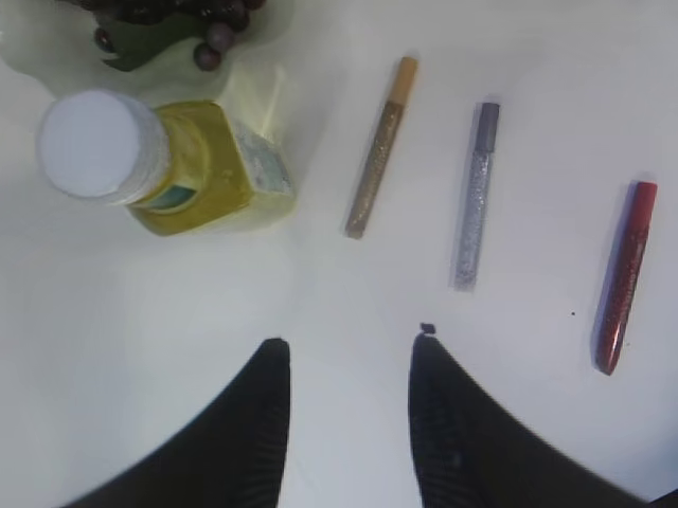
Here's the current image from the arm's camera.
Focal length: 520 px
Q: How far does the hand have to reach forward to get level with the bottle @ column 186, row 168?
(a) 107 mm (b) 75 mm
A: a
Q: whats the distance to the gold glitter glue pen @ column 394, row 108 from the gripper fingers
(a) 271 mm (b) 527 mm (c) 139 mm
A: a
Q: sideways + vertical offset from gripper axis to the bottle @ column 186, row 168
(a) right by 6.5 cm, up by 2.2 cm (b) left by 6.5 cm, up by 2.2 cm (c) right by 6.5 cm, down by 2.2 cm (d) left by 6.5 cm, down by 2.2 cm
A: b
